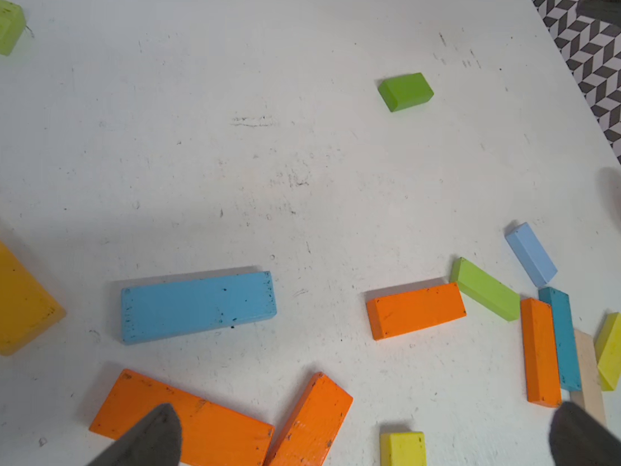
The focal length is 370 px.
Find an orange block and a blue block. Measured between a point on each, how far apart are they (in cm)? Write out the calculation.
Orange block: pixel (318, 415), depth ≈ 23.7 cm
Blue block: pixel (177, 308), depth ≈ 22.2 cm
Offset across the image ≈ 10.6 cm
Depth offset = 23.7 - 22.2 = 1.5 cm
Distance = sqrt(offset across the image^2 + depth offset^2) = sqrt(10.6^2 + 1.5^2) = 10.7 cm
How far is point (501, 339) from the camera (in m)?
0.349
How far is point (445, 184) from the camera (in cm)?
39.8
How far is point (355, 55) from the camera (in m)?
0.416
